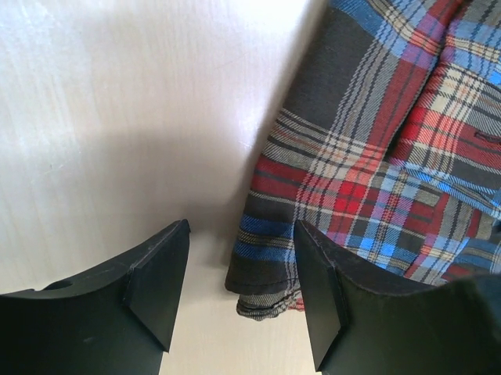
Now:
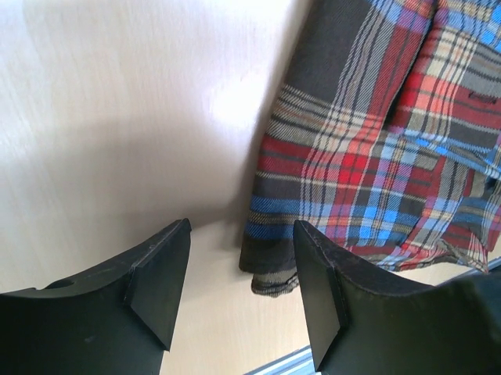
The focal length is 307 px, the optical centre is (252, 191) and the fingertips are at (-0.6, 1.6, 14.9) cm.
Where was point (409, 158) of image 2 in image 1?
[410, 192]
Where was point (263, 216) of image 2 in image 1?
[252, 235]
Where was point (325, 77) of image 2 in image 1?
[323, 104]
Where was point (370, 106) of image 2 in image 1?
[370, 136]
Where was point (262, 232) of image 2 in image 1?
[250, 252]
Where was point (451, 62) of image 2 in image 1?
[456, 100]
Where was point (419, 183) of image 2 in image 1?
[419, 218]
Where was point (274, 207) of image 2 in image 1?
[264, 228]
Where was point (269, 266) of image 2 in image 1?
[255, 288]
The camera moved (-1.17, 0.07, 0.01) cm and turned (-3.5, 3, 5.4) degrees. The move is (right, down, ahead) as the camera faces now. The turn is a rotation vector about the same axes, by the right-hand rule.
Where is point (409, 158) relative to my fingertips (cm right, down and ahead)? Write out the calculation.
In image 1: (410, 192)
Lens distortion: small
Corrected for the turn = (410, 192) rotated by (3.5, -3, -5.4) degrees = (389, 160)
Disparity in x = 389 - 409 = -20 px
Pixels from centre = 389 - 252 = 137 px
Depth = (focal length · move right - pixels from centre · move ahead) / disparity = (307 · (-1.17) - 137 · 0.01) / (-20) = (-359.19 - 1.37) / (-20) = -360.56 / (-20) = 18.0 cm
Right of the camera = (x - centre x) · depth / focal length = (409 - 252) · 18.0 / 307 = 9.2 cm
Down from the camera = (y - centre y) · depth / focal length = (158 - 191) · 18.0 / 307 = -1.9 cm
Offset = (right, down, depth) - fingertips = (9.2, -1.9, 18.0) - (-0.6, 1.6, 14.9) = (9.8, -3.5, 3.1) cm
Between the fingers? no
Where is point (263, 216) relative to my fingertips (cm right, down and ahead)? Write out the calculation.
In image 1: (252, 235)
Lens distortion: small
Corrected for the turn = (252, 235) rotated by (3.5, -3, -5.4) degrees = (239, 217)
Disparity in x = 239 - 263 = -24 px
Pixels from centre = 239 - 252 = -13 px
Depth = (focal length · move right - pixels from centre · move ahead) / disparity = (307 · (-1.17) - (-13) · 0.01) / (-24) = (-359.19 - (-0.13)) / (-24) = -359.06 / (-24) = 15.0 cm
Right of the camera = (x - centre x) · depth / focal length = (263 - 252) · 15.0 / 307 = 0.5 cm
Down from the camera = (y - centre y) · depth / focal length = (216 - 191) · 15.0 / 307 = 1.2 cm
Offset = (right, down, depth) - fingertips = (0.5, 1.2, 15.0) - (-0.6, 1.6, 14.9) = (1.1, -0.4, 0.1) cm
Between the fingers? yes
